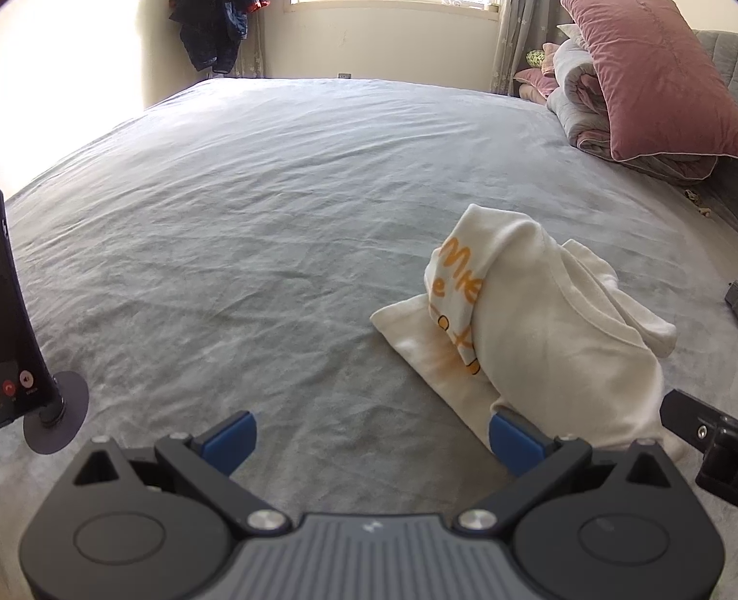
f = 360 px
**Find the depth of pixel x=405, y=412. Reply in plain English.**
23.1 centimetres or so.

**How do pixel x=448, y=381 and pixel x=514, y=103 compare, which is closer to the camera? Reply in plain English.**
Pixel x=448, y=381 is closest.

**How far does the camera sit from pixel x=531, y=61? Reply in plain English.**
161.1 centimetres, roughly.

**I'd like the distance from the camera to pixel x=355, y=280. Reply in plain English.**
Around 33.0 centimetres.

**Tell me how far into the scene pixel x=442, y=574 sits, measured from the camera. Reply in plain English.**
About 4.3 centimetres from the camera.

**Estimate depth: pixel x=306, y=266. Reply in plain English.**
34.4 centimetres from the camera.

